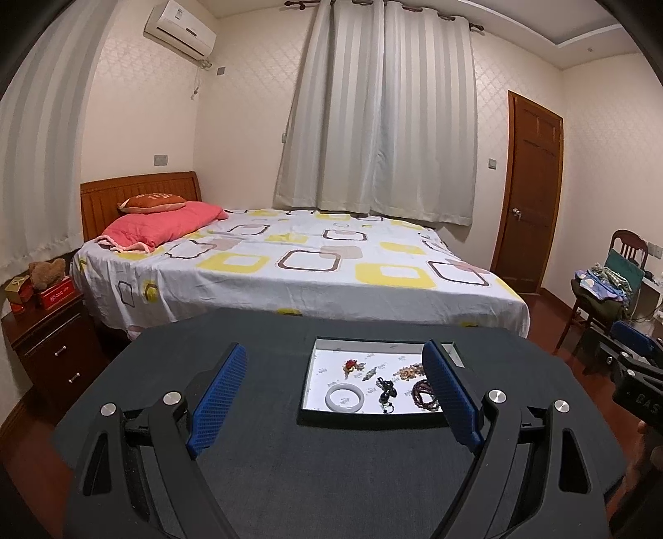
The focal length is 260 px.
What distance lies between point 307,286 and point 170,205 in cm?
112.0

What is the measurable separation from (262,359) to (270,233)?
92.3cm

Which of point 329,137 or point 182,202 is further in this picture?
point 329,137

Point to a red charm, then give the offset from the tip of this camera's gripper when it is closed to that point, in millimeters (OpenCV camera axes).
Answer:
[351, 365], offset (35, 148, 376)

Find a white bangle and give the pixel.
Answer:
(345,398)

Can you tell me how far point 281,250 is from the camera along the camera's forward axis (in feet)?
3.421

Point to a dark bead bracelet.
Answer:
[425,394]

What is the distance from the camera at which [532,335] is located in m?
1.494

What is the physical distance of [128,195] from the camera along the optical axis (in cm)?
118.5

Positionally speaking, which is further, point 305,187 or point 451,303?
point 305,187

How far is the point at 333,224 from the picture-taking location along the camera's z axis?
1625 mm

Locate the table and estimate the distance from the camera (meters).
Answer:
[332,477], 0.276 meters

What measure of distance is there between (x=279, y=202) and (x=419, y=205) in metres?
1.162

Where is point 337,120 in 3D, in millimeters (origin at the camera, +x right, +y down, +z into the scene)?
(16, -1215, 1707)

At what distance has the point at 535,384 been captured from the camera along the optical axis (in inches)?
16.62

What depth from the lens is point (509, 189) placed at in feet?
6.005

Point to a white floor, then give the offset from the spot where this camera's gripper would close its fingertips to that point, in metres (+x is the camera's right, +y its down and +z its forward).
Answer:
[315, 375], offset (-0.038, 0.161, 0.348)

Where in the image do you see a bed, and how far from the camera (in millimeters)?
(290, 265), 873 millimeters

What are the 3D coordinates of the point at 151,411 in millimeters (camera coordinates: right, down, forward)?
(-64, 47, 62)

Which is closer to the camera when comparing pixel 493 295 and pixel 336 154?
pixel 493 295

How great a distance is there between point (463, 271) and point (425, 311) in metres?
0.349

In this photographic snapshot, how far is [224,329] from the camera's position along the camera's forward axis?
2.008 ft

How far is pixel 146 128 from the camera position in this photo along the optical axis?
124.6cm
